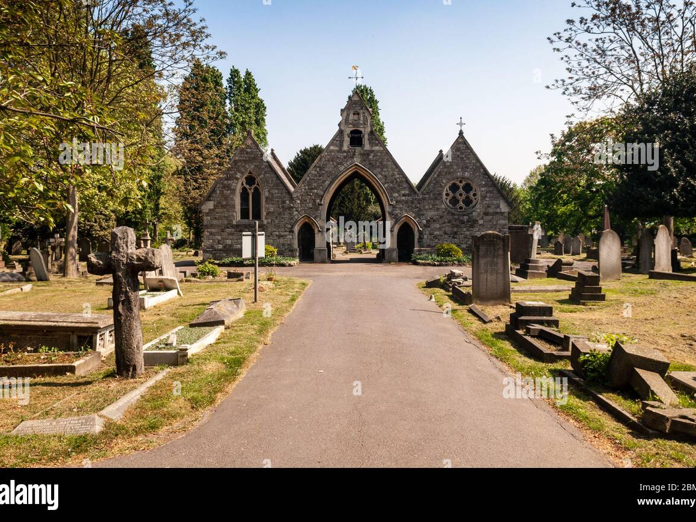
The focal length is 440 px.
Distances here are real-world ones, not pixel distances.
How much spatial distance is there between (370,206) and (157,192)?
78.5 ft

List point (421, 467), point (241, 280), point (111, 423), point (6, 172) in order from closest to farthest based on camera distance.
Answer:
point (421, 467) < point (111, 423) < point (6, 172) < point (241, 280)

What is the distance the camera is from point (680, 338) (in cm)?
922

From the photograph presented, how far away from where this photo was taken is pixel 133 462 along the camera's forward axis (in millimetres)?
4805

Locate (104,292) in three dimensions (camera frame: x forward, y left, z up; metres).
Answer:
(17.08, 9.30, -1.19)

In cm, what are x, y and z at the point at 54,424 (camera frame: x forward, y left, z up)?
(555, 362, -203)

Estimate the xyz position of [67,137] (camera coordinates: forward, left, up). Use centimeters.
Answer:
(956, 598, 263)

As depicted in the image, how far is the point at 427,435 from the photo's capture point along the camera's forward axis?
17.5 ft

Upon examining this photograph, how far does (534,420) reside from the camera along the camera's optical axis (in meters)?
5.87

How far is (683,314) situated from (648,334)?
2419mm

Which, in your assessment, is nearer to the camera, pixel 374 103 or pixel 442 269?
pixel 442 269

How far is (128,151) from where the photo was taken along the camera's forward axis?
333 inches

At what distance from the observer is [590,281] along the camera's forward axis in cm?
1410

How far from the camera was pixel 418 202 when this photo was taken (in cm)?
3214

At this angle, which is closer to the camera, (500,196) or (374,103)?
(500,196)

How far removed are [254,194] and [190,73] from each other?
1221 cm

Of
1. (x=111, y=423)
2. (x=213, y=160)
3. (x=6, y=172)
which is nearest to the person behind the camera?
(x=111, y=423)

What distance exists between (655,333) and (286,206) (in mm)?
25626

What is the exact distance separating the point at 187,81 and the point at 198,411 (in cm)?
1965

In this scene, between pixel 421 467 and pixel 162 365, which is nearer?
pixel 421 467

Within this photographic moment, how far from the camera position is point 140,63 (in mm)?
21103

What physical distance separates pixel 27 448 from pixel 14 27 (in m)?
7.51

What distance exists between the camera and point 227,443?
206 inches
